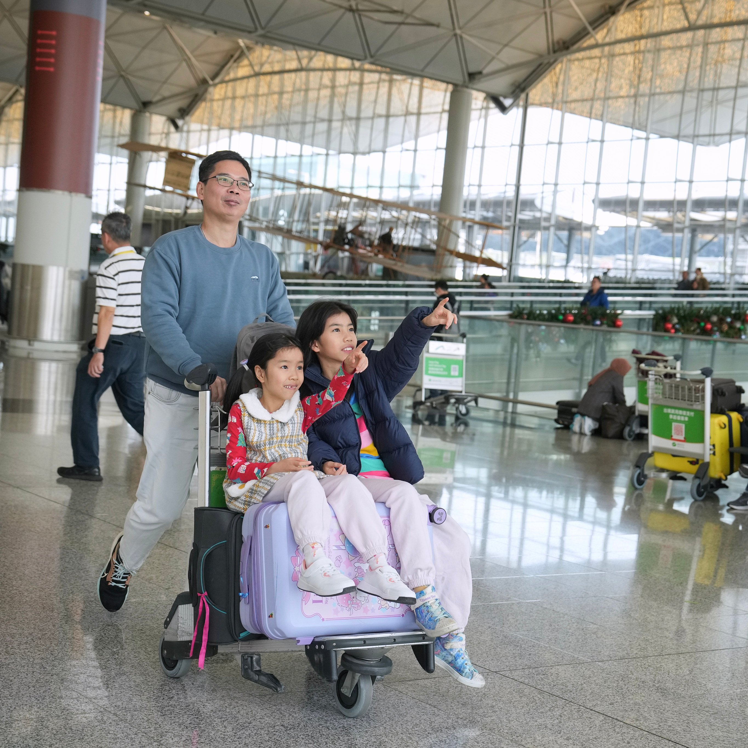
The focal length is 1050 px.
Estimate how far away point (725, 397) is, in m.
8.414
